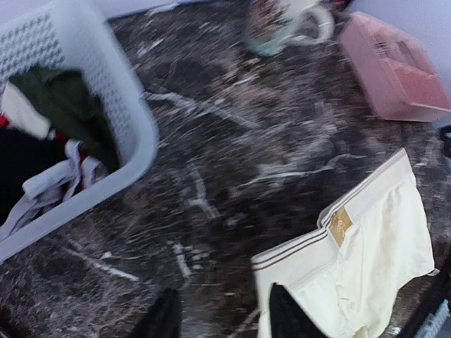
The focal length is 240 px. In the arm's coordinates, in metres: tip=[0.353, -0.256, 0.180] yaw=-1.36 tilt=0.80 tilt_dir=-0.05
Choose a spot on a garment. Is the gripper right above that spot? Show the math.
Garment: pixel (27, 156)
Spot straight below the gripper: (185, 271)
Error right in the picture ≈ -0.179 m
Error up in the picture ≈ 0.104 m
Picture right, in the arm's axes = (cos(yaw), sin(yaw)) = (cos(-1.36), sin(-1.36)) = (0.209, -0.978)
Picture up, in the arm's axes = (-sin(yaw), cos(yaw)) = (0.978, 0.209)
Move = error right × picture right + error up × picture up = -0.179 × (0.209, -0.978) + 0.104 × (0.978, 0.209) = (0.064, 0.197) m
New position = tip + move = (0.353, -0.256) + (0.064, 0.197) = (0.417, -0.059) m
Length of the move = √(0.064² + 0.197²) = 0.207 m
Lined up (within 0.02 m)? 0.207 ≥ 0.02, so no
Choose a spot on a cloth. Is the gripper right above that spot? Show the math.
Cloth: pixel (58, 94)
Spot straight below the gripper: (185, 271)
Error right in the picture ≈ -0.154 m
Error up in the picture ≈ 0.173 m
Picture right, in the arm's axes = (cos(yaw), sin(yaw)) = (cos(-1.36), sin(-1.36)) = (0.209, -0.978)
Picture up, in the arm's axes = (-sin(yaw), cos(yaw)) = (0.978, 0.209)
Move = error right × picture right + error up × picture up = -0.154 × (0.209, -0.978) + 0.173 × (0.978, 0.209) = (0.137, 0.187) m
New position = tip + move = (0.353, -0.256) + (0.137, 0.187) = (0.490, -0.069) m
Length of the move = √(0.137² + 0.187²) = 0.232 m
Lined up (within 0.02 m)? 0.232 ≥ 0.02, so no
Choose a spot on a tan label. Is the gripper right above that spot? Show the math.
Tan label: pixel (342, 222)
Spot straight below the gripper: (185, 271)
Error right in the picture ≈ 0.152 m
Error up in the picture ≈ 0.044 m
Picture right, in the arm's axes = (cos(yaw), sin(yaw)) = (cos(-1.36), sin(-1.36)) = (0.209, -0.978)
Picture up, in the arm's axes = (-sin(yaw), cos(yaw)) = (0.978, 0.209)
Move = error right × picture right + error up × picture up = 0.152 × (0.209, -0.978) + 0.044 × (0.978, 0.209) = (0.075, -0.139) m
New position = tip + move = (0.353, -0.256) + (0.075, -0.139) = (0.428, -0.395) m
Length of the move = √(0.075² + (-0.139)²) = 0.158 m
Lined up (within 0.02 m)? 0.158 ≥ 0.02, so no
